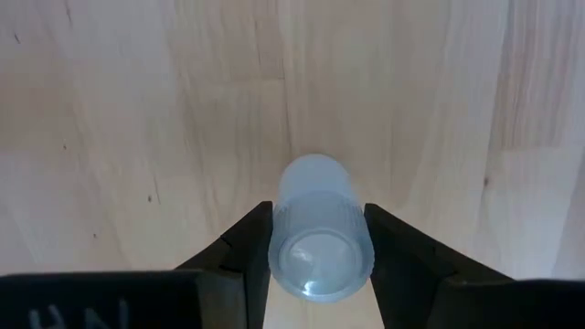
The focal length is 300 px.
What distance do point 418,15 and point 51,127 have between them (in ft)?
0.536

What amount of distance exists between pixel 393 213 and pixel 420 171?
0.025m

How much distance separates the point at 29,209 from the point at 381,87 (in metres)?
0.175

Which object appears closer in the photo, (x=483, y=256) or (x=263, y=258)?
(x=263, y=258)

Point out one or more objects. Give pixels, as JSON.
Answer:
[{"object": "frosted clear medicine bottle", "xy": [316, 228]}]

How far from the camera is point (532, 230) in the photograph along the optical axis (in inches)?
6.10

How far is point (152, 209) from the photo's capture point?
14.4cm

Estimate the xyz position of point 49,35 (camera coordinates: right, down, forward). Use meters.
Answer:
(-0.098, -0.053, 0.117)

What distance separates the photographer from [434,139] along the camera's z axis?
136mm

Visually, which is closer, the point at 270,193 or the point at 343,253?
the point at 343,253

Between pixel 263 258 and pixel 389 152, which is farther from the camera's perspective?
pixel 389 152

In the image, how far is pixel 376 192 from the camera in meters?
0.144

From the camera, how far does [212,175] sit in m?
0.139

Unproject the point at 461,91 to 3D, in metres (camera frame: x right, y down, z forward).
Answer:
(0.073, -0.033, 0.129)

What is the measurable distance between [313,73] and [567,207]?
148 millimetres

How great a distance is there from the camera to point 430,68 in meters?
0.125

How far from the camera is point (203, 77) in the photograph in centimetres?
12.4

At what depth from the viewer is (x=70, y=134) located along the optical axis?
130mm
